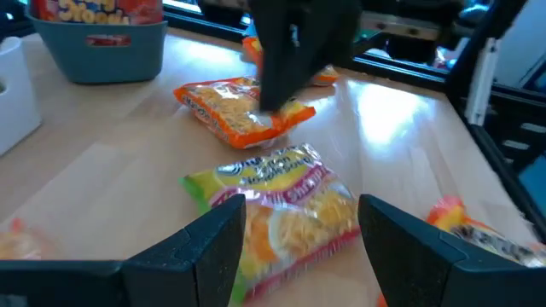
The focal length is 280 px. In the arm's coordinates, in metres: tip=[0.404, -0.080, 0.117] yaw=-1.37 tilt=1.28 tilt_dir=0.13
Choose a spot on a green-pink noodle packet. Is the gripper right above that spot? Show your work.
Green-pink noodle packet: at (277, 205)
Going straight down, the gripper lands: below the image
Offset right in the image ≈ 0.007 m
Offset up in the image ≈ 0.070 m
Image right, in the arm's axes = (cos(yaw), sin(yaw)) = (cos(-1.37), sin(-1.37)) = (0.199, -0.980)
Image up, in the arm's axes = (-sin(yaw), cos(yaw)) = (0.980, 0.199)
Move = offset right · image right + offset up · image up = 0.007 · (0.199, -0.980) + 0.070 · (0.980, 0.199) = (0.070, 0.007) m
Goal = tip + move = (0.404, -0.080) + (0.070, 0.007) = (0.474, -0.073) m
Length of the move = √(0.070² + 0.007²) = 0.070 m
Lined up (within 0.02 m)? 0.070 ≥ 0.02, so no
